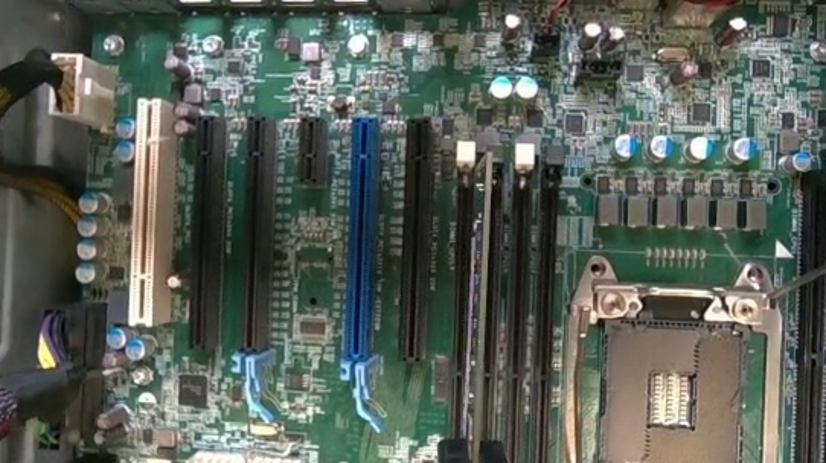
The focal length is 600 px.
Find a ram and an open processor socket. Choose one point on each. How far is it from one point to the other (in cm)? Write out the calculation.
Ram: pixel (476, 302), depth ≈ 22.3 cm
Open processor socket: pixel (677, 393), depth ≈ 22.0 cm
Offset across the image ≈ 8.1 cm
Depth offset = 22.3 - 22.0 = 0.3 cm
Distance = sqrt(offset across the image^2 + depth offset^2) = sqrt(8.1^2 + 0.3^2) = 8.1 cm
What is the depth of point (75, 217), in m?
0.24
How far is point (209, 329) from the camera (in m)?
0.23
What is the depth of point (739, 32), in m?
0.21
